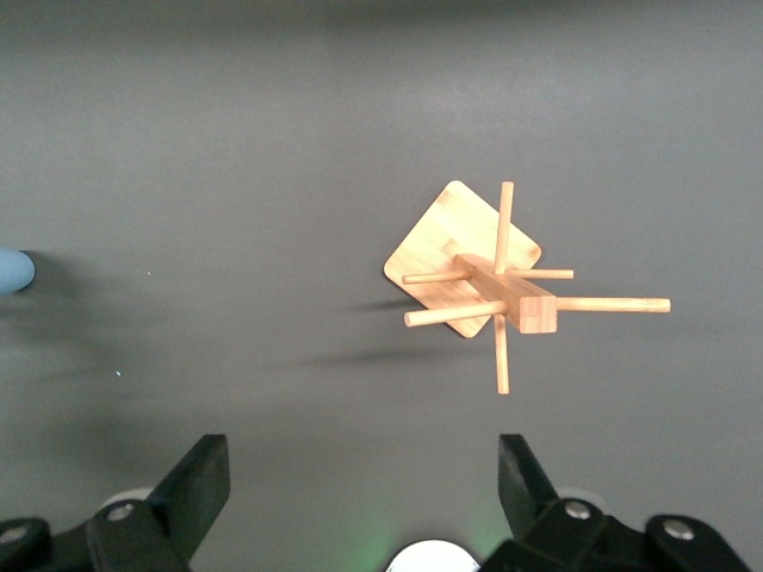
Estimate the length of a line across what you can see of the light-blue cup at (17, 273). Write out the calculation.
Real size ≈ 5.3 cm
Edge pixels: (17, 250), (17, 290)
Size in pixels = 290 − 250 = 40 px
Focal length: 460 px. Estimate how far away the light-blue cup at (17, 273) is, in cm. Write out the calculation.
Distance from the camera = focal length × real size ÷ size in pixels = 460 × 5.3 ÷ 40 = 61.0 cm
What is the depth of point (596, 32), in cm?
59.6
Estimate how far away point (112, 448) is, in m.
0.679
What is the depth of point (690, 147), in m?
0.613
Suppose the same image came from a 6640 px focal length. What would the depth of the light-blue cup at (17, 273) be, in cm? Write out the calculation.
Distance from the camera = focal length × real size ÷ size in pixels = 6640 × 5.3 ÷ 40 = 879.8 cm
